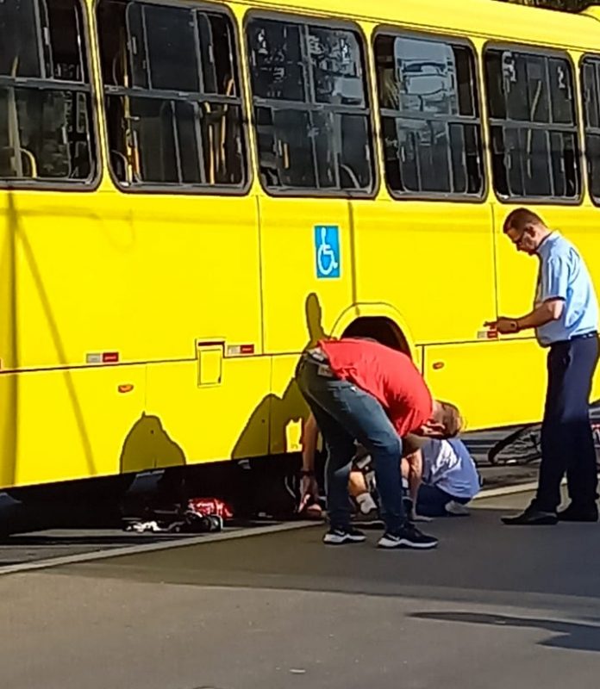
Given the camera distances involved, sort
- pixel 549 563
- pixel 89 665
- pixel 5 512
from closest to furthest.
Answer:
1. pixel 89 665
2. pixel 549 563
3. pixel 5 512

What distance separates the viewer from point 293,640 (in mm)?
8633

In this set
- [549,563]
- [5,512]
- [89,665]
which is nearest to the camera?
[89,665]

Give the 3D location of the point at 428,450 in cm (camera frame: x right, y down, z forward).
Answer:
(85, 70, 1250)

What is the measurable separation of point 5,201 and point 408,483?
10.8ft

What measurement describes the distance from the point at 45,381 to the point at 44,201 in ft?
3.25

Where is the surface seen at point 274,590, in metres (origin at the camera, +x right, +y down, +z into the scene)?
(-0.13, 1.29, 9.90)

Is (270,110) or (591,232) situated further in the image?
(591,232)

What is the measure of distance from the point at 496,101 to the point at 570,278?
8.01 ft

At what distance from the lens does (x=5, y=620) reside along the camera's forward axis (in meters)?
9.26

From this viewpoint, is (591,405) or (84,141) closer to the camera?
(84,141)

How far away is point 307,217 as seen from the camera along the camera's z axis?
12.1 metres

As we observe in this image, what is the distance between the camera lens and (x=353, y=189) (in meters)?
12.6

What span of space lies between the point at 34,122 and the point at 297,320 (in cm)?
241

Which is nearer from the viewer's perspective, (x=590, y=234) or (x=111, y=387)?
(x=111, y=387)

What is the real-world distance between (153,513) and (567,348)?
305 centimetres

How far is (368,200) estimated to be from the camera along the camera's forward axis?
41.5ft

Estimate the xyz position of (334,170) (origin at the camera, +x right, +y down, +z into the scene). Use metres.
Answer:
(0.22, -1.15, 12.45)

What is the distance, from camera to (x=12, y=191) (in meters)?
10.3

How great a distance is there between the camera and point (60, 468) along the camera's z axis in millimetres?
10586

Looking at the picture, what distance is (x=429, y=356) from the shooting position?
1298cm

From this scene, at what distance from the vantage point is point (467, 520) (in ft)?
40.4

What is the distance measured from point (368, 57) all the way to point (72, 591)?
15.1 feet
